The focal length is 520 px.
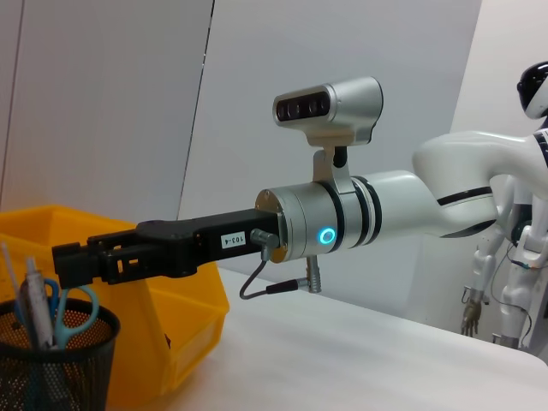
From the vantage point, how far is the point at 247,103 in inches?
32.73

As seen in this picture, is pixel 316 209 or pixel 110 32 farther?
pixel 110 32

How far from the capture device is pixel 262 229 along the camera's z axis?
0.373 metres

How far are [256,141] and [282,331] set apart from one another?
1.050 feet

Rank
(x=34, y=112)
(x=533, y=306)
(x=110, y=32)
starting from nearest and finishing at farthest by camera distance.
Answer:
1. (x=34, y=112)
2. (x=110, y=32)
3. (x=533, y=306)

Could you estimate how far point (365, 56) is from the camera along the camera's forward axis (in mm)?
781

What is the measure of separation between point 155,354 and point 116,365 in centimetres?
3.9

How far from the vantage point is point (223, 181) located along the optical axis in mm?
858

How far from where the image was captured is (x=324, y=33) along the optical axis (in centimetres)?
78.9

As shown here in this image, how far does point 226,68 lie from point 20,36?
40.0cm

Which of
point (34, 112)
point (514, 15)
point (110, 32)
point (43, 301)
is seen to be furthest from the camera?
point (514, 15)

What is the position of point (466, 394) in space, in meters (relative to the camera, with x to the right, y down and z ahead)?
(0.220, 0.208, 0.585)

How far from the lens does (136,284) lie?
1.313 ft

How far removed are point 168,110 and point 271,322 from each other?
0.342 metres

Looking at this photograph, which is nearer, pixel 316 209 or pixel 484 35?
pixel 316 209

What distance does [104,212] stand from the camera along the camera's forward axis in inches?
26.36

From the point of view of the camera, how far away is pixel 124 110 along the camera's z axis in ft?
2.153

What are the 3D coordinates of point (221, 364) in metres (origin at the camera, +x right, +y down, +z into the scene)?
(-0.048, 0.162, 0.540)

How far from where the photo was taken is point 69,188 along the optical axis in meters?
0.588

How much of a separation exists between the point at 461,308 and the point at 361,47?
71.56 inches

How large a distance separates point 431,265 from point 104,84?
6.540ft

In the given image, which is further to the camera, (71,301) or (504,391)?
(504,391)

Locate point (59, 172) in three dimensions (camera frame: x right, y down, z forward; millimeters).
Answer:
(-224, -38, 564)
